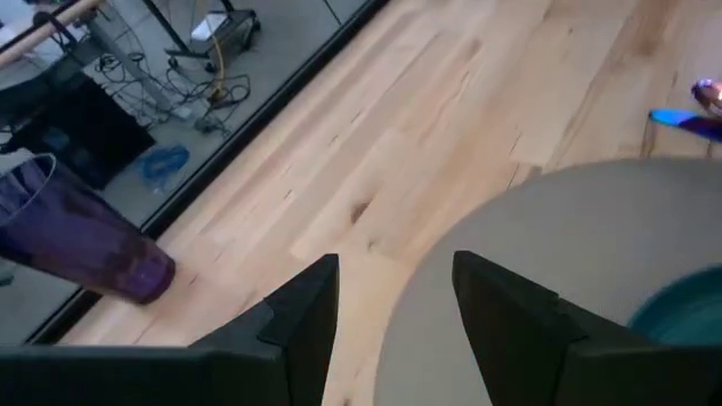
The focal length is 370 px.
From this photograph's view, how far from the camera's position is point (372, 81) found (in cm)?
50.2

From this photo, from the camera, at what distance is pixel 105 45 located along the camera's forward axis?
2.477 meters

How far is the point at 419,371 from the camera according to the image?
0.262 metres

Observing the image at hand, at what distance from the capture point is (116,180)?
2230mm

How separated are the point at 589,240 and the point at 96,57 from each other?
121.77 inches

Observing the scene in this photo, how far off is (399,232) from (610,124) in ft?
0.707

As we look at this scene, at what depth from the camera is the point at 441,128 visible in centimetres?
40.3

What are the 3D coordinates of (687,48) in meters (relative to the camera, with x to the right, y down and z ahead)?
(0.319, -0.151, 0.357)

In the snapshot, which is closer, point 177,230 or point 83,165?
point 177,230

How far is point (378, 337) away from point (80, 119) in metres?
2.519

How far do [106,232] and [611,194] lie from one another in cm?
43.9

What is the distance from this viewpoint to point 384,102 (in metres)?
0.466

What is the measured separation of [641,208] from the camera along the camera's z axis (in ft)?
0.913

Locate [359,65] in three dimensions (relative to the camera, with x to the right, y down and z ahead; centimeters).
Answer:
(-0.2, -20.1, 54.1)

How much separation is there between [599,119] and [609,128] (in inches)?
0.58

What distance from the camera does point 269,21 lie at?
9.610 feet

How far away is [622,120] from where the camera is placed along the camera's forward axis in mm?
331

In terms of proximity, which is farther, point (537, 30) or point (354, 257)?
point (537, 30)

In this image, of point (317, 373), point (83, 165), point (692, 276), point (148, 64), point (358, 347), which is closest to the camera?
point (317, 373)

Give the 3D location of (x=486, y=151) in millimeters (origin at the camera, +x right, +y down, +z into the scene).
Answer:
(123, -51, 363)

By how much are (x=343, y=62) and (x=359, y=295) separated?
1.259 ft

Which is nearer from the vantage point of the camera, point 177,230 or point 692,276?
point 692,276

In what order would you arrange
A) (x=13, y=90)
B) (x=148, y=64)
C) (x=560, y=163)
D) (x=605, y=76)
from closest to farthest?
(x=560, y=163), (x=605, y=76), (x=13, y=90), (x=148, y=64)
